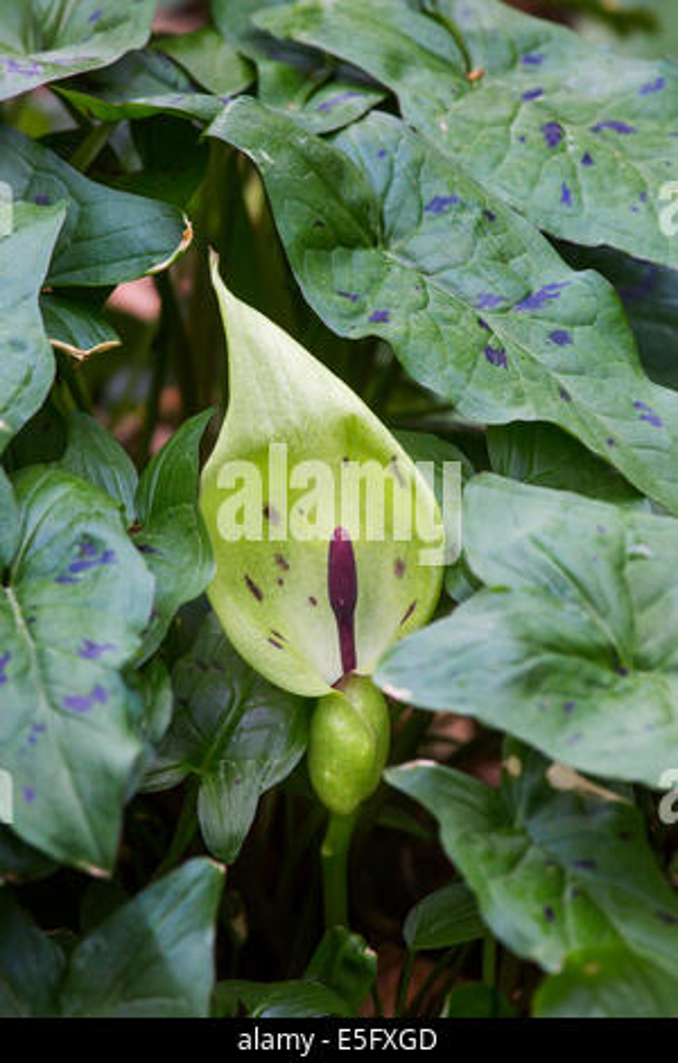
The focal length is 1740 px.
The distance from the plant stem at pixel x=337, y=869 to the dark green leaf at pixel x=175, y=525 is 12cm.
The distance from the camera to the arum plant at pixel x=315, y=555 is 54cm.
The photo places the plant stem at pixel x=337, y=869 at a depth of 55cm.
